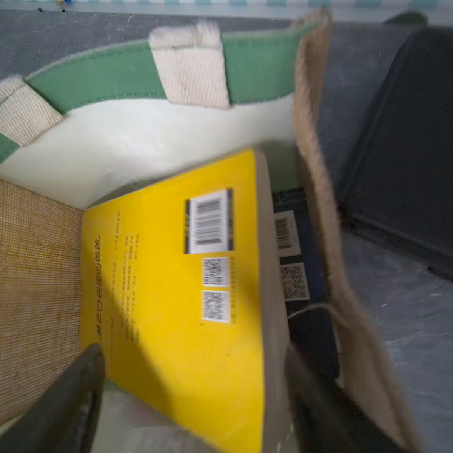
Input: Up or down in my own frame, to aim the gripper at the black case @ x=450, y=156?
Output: Up.
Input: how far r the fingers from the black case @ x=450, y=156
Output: 26.8 centimetres.
